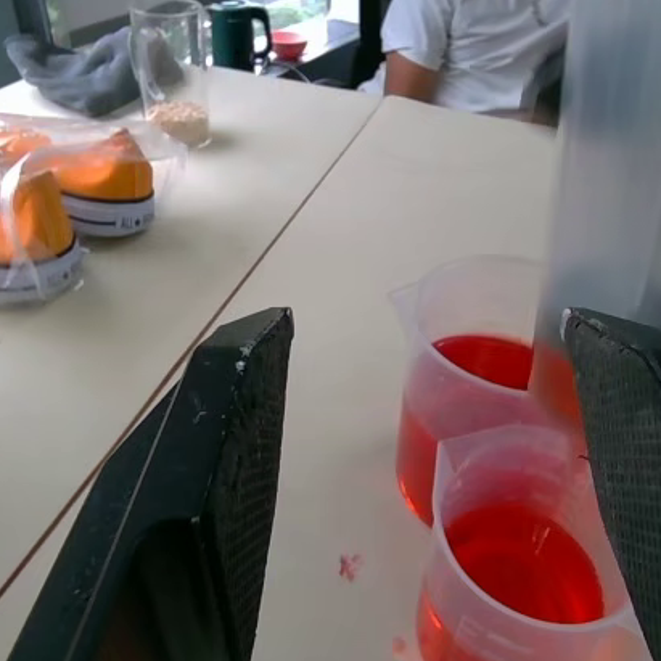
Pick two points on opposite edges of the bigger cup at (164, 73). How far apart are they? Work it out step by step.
Real size ≈ 6.5 cm
Edge pixels: (135, 73), (208, 73)
Size in pixels = 208 - 135 = 73 px
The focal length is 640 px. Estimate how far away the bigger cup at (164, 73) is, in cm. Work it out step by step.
Distance from the camera = focal length · real size / size in pixels = 640 · 6.5 / 73 = 57.0 cm
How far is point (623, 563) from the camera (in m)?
0.079
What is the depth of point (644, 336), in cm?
8.3
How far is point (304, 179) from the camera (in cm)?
56.6
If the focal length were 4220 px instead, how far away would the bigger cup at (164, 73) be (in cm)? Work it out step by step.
Distance from the camera = focal length · real size / size in pixels = 4220 · 6.5 / 73 = 375.8 cm
